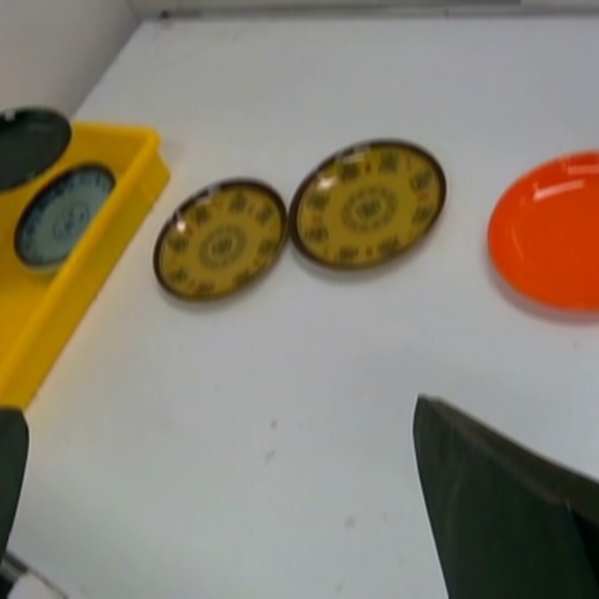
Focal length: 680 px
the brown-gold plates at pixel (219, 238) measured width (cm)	15.0
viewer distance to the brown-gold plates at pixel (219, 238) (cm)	70.2
